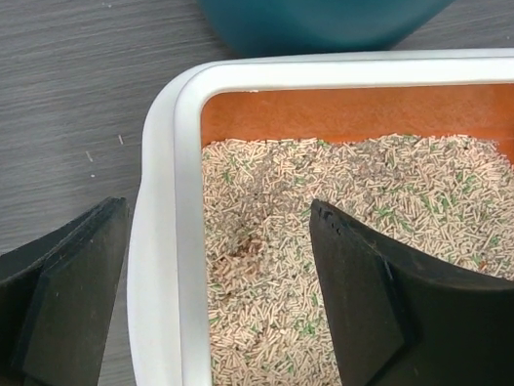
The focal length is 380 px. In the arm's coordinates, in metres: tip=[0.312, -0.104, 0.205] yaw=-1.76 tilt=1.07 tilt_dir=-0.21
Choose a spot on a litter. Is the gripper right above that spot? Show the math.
Litter: at (353, 179)
Going straight down, the gripper lands at: (211, 223)
Gap right in the picture: about 0.125 m
Gap up in the picture: about 0.038 m
Picture right, in the arm's axes = (cos(yaw), sin(yaw)) = (cos(-1.76), sin(-1.76)) = (-0.188, -0.982)
Picture up, in the arm's axes = (-sin(yaw), cos(yaw)) = (0.982, -0.188)
Move = gap right * picture right + gap up * picture up = 0.125 * (-0.188, -0.982) + 0.038 * (0.982, -0.188) = (0.014, -0.130) m
New position = tip + move = (0.312, -0.104) + (0.014, -0.130) = (0.326, -0.234) m
Distance to move = sqrt(0.014^2 + (-0.130)^2) = 0.131 m
Lined up (within 0.02 m)? 0.131 >= 0.02, so no
